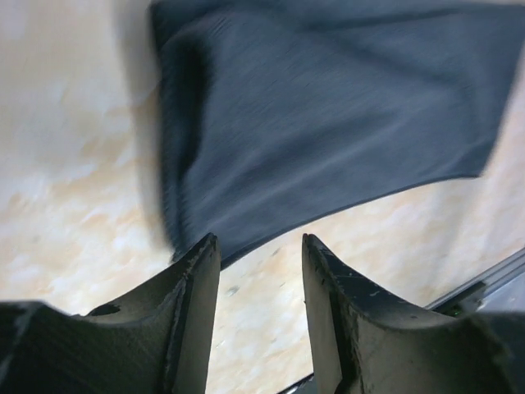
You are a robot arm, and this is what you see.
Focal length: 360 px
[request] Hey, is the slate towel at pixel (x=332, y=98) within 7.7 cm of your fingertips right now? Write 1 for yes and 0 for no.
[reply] 0
